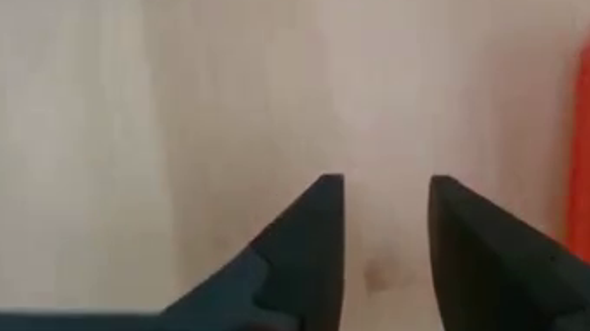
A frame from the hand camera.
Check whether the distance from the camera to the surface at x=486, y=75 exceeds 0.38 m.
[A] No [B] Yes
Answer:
[A] No
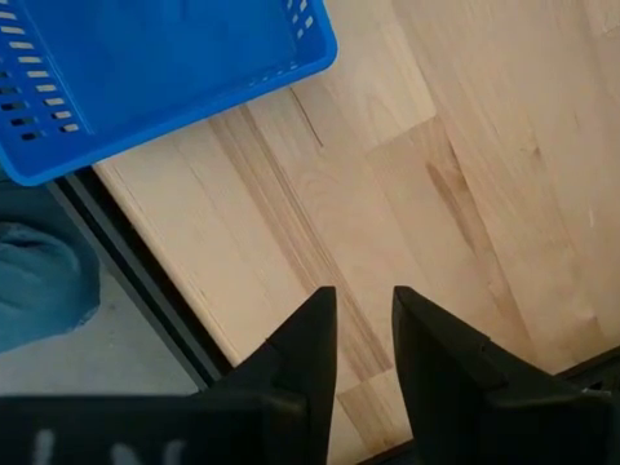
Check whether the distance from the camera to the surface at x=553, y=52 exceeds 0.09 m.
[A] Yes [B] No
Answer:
[A] Yes
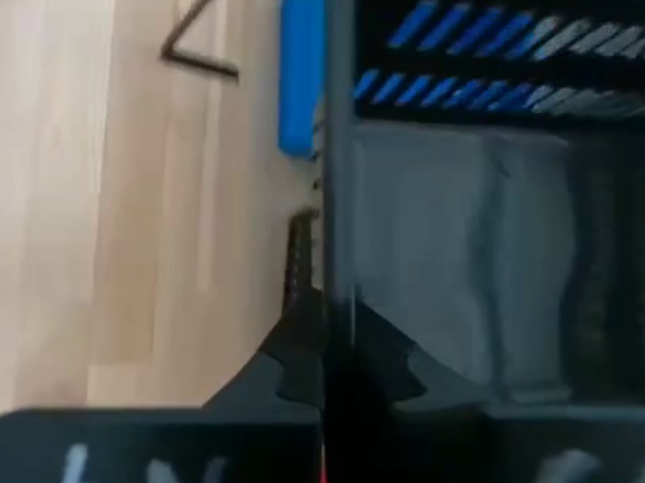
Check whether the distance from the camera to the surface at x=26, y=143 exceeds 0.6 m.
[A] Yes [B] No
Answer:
[B] No
